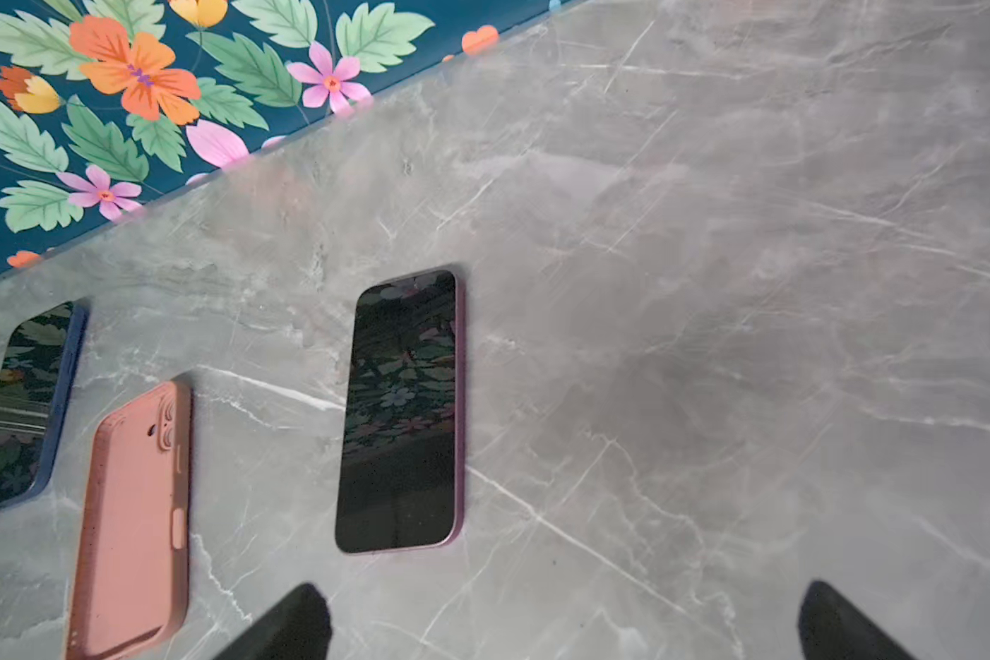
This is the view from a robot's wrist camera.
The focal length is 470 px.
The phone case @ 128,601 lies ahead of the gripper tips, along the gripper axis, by 12.4 cm.
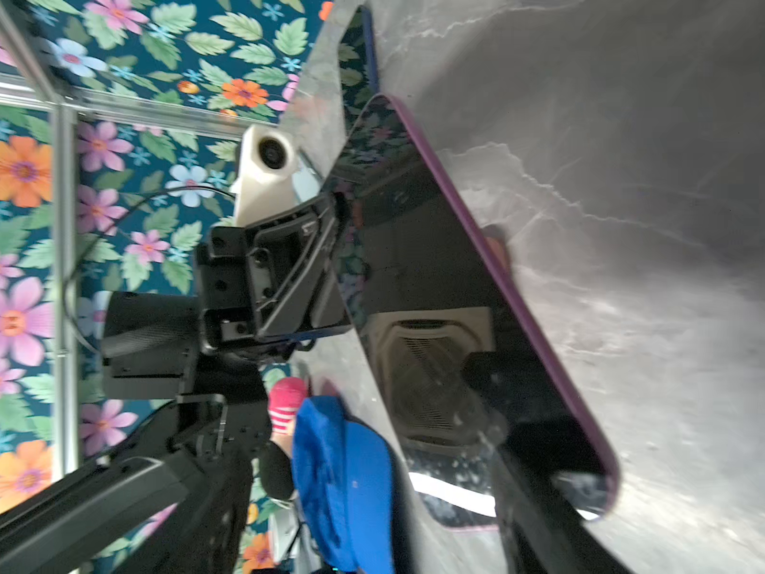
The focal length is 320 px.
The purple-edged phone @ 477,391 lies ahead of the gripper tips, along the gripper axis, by 1.4 cm.
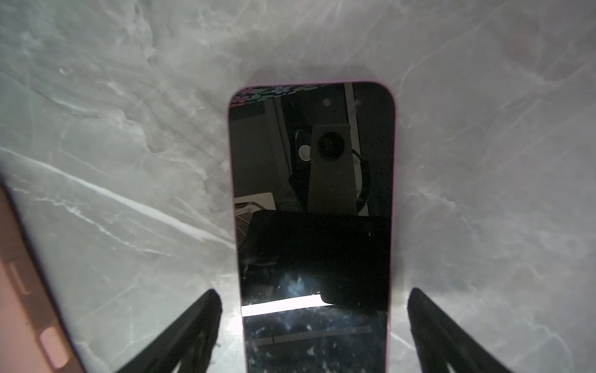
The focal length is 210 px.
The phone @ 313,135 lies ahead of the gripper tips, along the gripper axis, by 3.1 cm.
